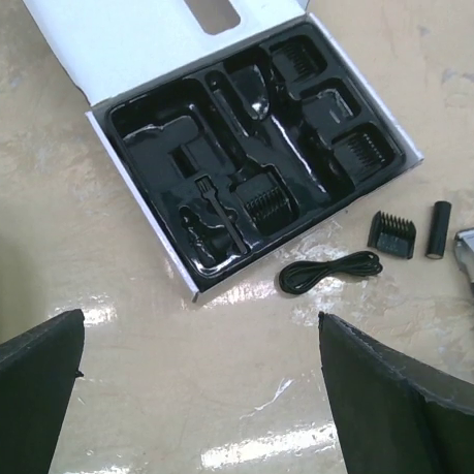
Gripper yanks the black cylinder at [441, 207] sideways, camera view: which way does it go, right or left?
left

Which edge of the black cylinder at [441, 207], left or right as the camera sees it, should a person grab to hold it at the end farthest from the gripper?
right

